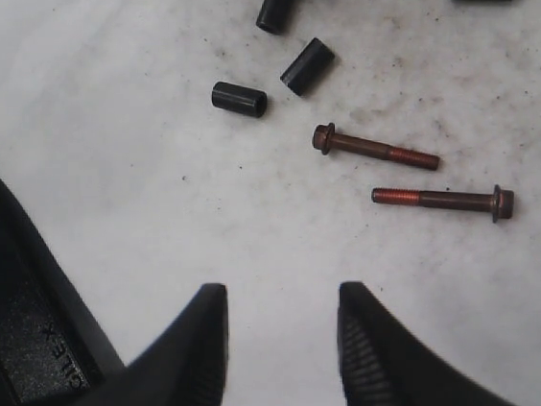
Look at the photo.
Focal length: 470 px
### From the camera, how far is the spot at (19, 152)? Tell me briefly.
Estimated at 0.40 m.

### From the camera, how far is the spot at (456, 238)? Tell me briefly.
Estimated at 0.26 m.

### From the camera, how far is the spot at (80, 75)? Tell me briefly.
Estimated at 0.37 m.

### From the camera, how far is the spot at (362, 339)? Tell me briefly.
Estimated at 0.09 m.

### From the camera, how far is the spot at (147, 345)? Tell me briefly.
Estimated at 0.34 m.

